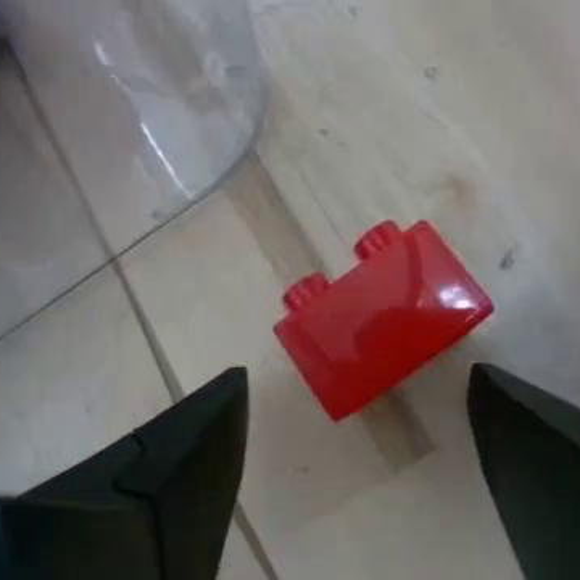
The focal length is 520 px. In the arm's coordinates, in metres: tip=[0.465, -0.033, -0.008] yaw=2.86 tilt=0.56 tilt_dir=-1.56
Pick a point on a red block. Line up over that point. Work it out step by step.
Red block: at (369, 323)
Going straight down, the gripper lands at: (363, 386)
Error right in the image: about 0.004 m
Error up in the image: about 0.009 m
Image right, in the arm's axes = (cos(yaw), sin(yaw)) = (cos(2.86), sin(2.86)) = (-0.961, 0.278)
Image up, in the arm's axes = (-sin(yaw), cos(yaw)) = (-0.278, -0.961)
Move = error right * image right + error up * image up = 0.004 * (-0.961, 0.278) + 0.009 * (-0.278, -0.961) = (-0.006, -0.008) m
Goal = tip + move = (0.465, -0.033) + (-0.006, -0.008) = (0.459, -0.041) m
Distance to move = sqrt((-0.006)^2 + (-0.008)^2) = 0.010 m
Lined up already (within 0.02 m)? 0.010 < 0.02, so yes
